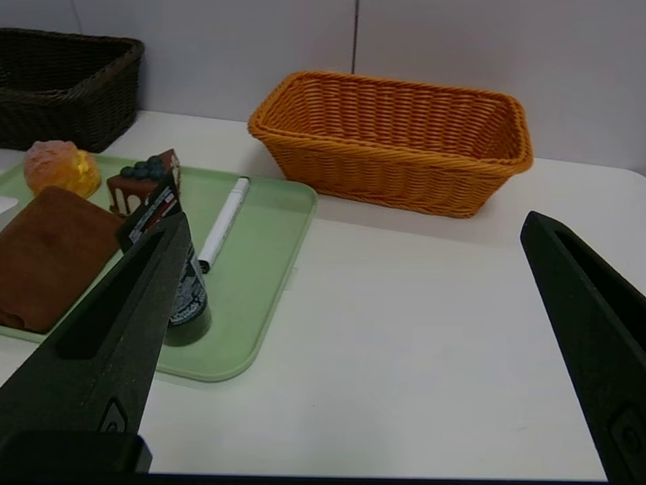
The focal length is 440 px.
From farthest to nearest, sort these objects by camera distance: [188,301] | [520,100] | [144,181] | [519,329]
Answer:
1. [520,100]
2. [144,181]
3. [519,329]
4. [188,301]

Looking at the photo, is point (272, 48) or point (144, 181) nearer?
point (144, 181)

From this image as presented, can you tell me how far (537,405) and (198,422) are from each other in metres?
0.242

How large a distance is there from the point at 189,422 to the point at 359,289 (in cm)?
18.0

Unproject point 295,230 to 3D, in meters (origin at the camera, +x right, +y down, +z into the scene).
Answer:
(-0.030, -0.012, 0.463)

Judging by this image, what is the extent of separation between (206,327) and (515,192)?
0.399 m

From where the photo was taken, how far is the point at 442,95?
556 mm

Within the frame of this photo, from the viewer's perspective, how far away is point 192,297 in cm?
32.6

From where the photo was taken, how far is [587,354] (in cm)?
9.4

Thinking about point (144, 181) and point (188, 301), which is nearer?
point (188, 301)

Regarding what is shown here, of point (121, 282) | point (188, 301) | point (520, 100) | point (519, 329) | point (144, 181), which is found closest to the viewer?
point (121, 282)

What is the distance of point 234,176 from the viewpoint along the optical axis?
0.524m

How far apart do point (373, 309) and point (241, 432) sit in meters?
0.150

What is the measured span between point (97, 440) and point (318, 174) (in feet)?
1.443

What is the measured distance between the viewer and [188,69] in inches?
24.95

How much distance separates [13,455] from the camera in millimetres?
58

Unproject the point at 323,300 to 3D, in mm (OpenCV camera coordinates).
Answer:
(0, 51, 390)

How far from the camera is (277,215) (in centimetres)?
48.2

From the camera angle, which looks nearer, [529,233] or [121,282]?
[121,282]

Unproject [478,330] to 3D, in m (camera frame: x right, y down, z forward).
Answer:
(0.130, 0.074, 0.368)

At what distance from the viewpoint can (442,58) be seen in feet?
1.815

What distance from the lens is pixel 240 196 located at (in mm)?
488

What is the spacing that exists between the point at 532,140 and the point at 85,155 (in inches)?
22.28
